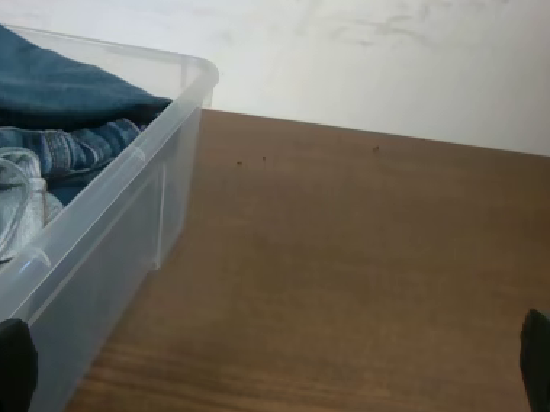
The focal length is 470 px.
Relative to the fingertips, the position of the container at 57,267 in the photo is higher.
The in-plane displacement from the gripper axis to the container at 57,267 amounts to 7 centimetres to the left and 3 centimetres down.
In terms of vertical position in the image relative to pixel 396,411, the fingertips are further up.
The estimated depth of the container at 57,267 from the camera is 17 centimetres.
